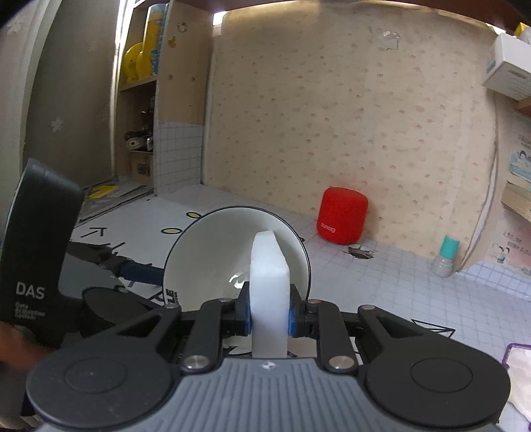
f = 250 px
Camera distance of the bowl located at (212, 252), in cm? 18.3 centimeters
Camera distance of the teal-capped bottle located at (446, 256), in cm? 30.4 centimeters
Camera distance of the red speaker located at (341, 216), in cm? 36.3 centimeters
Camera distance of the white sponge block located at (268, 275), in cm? 9.8 centimeters
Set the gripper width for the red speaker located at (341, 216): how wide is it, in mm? 77 millimeters
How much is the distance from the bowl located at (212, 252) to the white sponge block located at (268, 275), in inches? 3.7 inches
